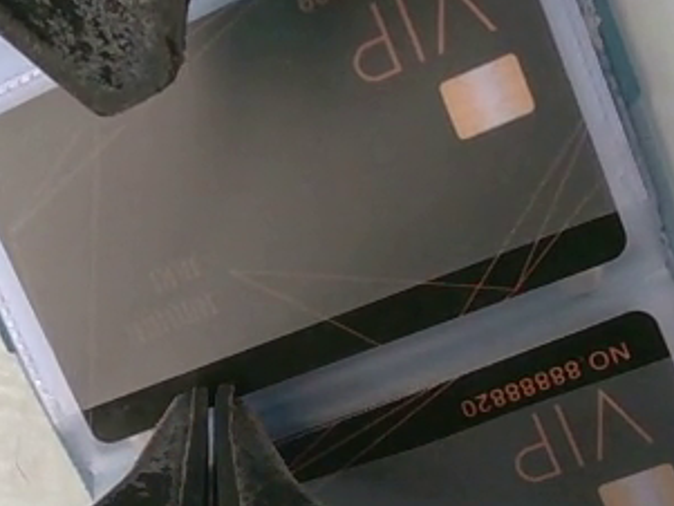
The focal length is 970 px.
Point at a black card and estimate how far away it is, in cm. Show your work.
Position in the image: (352, 186)
Edge pixels: (18, 273), (563, 67)
Apparent span = sqrt((563 - 18)**2 + (273 - 67)**2) = 583 px
True span ~ 8.4 cm
Distance = focal length * true span / apparent span = 970 * 8.4 / 583 = 14.0 cm
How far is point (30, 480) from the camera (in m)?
0.172
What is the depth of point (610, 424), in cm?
13.9
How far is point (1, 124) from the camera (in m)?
0.145
